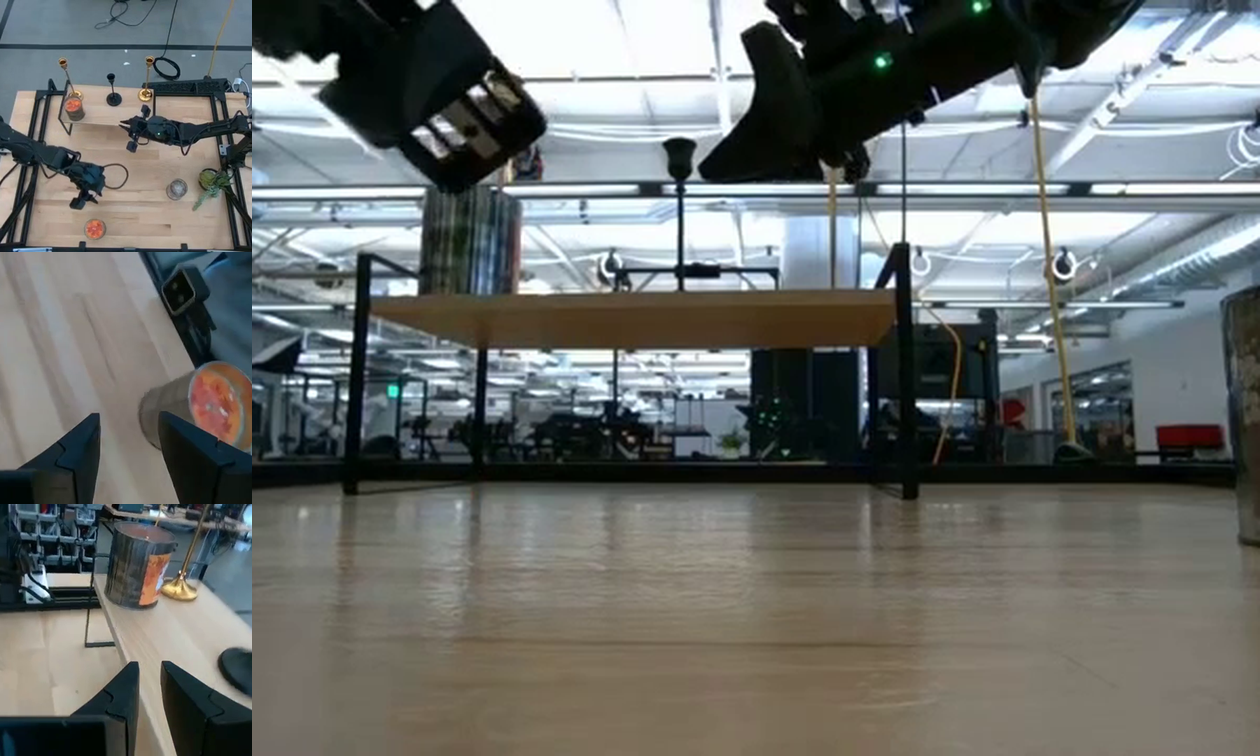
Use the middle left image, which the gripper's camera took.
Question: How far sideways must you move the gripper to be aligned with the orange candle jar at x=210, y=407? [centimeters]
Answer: 7.3 cm right or so.

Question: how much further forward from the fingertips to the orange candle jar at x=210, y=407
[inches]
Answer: Still 2.7 in.

